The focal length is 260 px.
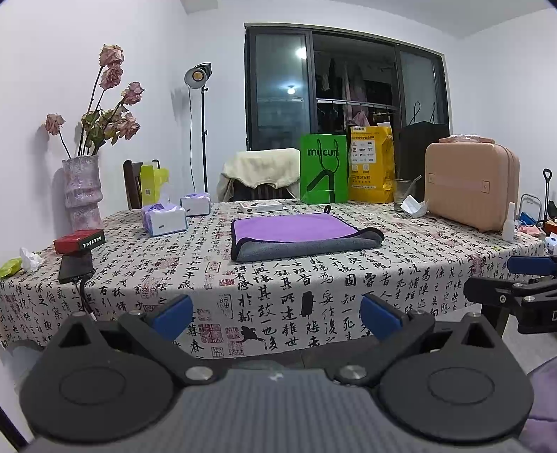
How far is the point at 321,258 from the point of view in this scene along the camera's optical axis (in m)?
0.451

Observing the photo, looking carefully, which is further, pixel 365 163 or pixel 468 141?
pixel 365 163

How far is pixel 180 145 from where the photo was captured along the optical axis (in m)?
1.977

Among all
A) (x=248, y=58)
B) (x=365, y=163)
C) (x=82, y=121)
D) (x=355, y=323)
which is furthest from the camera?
(x=248, y=58)

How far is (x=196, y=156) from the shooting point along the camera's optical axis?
2.028 meters

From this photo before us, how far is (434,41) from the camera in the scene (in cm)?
216.6

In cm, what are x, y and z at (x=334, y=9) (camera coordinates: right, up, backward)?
(59.2, 228.4, -201.7)

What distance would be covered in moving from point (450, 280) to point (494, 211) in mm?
285

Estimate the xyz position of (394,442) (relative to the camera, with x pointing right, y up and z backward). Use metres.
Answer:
(0.022, -0.041, -0.034)

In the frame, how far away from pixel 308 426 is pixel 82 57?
111.7cm

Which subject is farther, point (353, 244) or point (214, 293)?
point (353, 244)

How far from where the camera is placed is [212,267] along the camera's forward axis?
1.381 ft

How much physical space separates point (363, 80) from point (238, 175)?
287.2 cm

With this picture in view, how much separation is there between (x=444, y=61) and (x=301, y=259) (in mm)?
3364

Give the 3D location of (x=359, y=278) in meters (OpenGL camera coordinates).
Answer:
(0.121, -0.078, -0.377)

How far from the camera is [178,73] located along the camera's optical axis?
1875mm

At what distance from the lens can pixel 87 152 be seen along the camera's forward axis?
639mm

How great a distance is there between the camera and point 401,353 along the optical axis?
0.066 meters

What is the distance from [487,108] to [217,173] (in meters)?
3.379

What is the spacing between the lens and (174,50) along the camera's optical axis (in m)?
1.688

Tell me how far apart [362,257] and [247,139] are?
6.763 ft

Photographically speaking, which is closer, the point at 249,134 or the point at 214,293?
the point at 214,293

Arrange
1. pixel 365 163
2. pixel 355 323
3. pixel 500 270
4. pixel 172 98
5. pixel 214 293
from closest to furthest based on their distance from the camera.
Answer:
pixel 214 293 < pixel 355 323 < pixel 500 270 < pixel 365 163 < pixel 172 98
